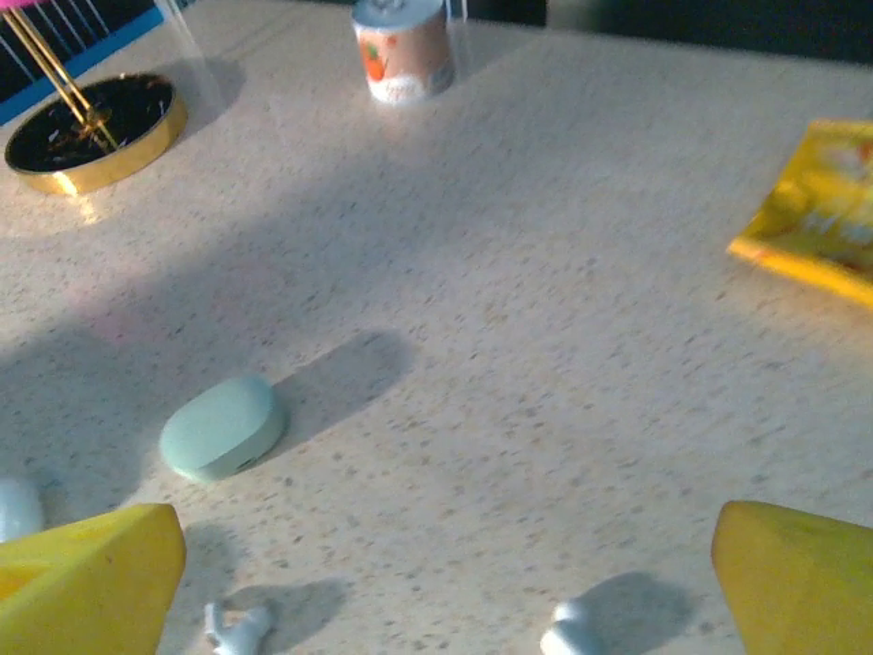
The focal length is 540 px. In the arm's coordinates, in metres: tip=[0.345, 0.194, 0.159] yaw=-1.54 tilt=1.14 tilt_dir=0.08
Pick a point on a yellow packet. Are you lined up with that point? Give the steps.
Yellow packet: at (810, 231)
Where the gripper would land if lowered vertically: below the picture
Offset right in the picture ~ 0.186 m
Offset up in the picture ~ 0.189 m
Picture right, in the arm's axes = (cos(yaw), sin(yaw)) = (cos(-1.54), sin(-1.54)) = (0.031, -1.000)
Picture up, in the arm's axes = (-sin(yaw), cos(yaw)) = (1.000, 0.031)
Move = offset right * picture right + offset up * picture up = 0.186 * (0.031, -1.000) + 0.189 * (1.000, 0.031) = (0.195, -0.180) m
Goal = tip + move = (0.345, 0.194) + (0.195, -0.180) = (0.540, 0.014) m
Distance to move = sqrt(0.195**2 + (-0.180)**2) = 0.265 m
Lined up (within 0.02 m)? 0.265 >= 0.02, so no
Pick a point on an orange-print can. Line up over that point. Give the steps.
Orange-print can: at (401, 34)
Where the gripper would land if lowered vertically: below the picture
Offset right in the picture ~ -0.037 m
Offset up in the picture ~ 0.397 m
Picture right, in the arm's axes = (cos(yaw), sin(yaw)) = (cos(-1.54), sin(-1.54)) = (0.031, -1.000)
Picture up, in the arm's axes = (-sin(yaw), cos(yaw)) = (1.000, 0.031)
Move = offset right * picture right + offset up * picture up = -0.037 * (0.031, -1.000) + 0.397 * (1.000, 0.031) = (0.396, 0.049) m
Goal = tip + move = (0.345, 0.194) + (0.396, 0.049) = (0.741, 0.243) m
Distance to move = sqrt(0.396**2 + 0.049**2) = 0.399 m
Lined up before the move (within 0.02 m)? 0.399 >= 0.02, so no
